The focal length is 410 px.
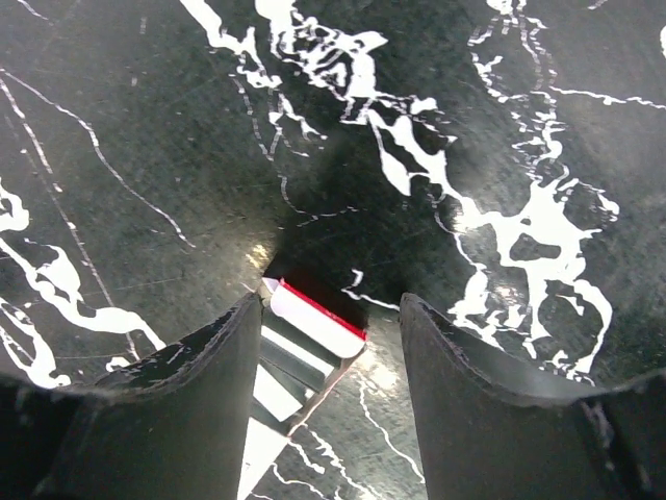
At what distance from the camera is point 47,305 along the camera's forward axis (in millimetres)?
168

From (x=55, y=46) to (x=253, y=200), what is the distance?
0.275 ft

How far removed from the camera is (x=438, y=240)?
144 mm

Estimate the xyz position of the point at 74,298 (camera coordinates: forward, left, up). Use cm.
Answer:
(16.6, 10.8, -1.8)

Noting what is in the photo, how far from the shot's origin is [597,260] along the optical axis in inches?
5.52

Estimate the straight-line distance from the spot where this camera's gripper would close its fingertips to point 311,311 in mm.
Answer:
8

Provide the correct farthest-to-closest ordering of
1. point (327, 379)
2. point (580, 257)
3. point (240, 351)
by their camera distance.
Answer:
1. point (327, 379)
2. point (580, 257)
3. point (240, 351)

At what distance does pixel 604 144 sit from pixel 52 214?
198 mm

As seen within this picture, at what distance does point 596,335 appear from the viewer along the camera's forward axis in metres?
0.149

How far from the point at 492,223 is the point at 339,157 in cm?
5.7

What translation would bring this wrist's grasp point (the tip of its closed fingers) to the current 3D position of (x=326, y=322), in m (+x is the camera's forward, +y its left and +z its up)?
(0.001, 0.002, -0.006)

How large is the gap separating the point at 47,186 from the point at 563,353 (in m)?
0.205

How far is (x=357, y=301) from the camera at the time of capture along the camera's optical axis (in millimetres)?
154

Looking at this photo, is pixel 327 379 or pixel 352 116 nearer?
pixel 352 116

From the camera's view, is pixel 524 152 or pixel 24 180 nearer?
pixel 524 152

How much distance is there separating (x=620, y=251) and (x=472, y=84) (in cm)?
7.6

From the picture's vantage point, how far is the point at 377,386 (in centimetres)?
16.4

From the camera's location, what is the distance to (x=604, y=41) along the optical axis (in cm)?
12.1

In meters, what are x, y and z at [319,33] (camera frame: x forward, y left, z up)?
(0.128, 0.005, 0.070)

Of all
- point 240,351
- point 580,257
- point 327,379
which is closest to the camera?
point 240,351

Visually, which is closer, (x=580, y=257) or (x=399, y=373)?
(x=580, y=257)

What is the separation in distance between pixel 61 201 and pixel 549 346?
19.3 centimetres

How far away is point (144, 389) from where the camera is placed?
0.069 m

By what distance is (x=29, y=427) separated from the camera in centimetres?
4.1

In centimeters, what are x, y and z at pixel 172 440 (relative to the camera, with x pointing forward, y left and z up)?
(6.8, 2.8, -3.1)

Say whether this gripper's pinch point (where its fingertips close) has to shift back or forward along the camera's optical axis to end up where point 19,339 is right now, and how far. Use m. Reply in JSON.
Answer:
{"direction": "forward", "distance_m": 0.026}

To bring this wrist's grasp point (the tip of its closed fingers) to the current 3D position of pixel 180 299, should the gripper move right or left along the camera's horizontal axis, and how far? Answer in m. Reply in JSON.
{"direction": "left", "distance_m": 0.060}
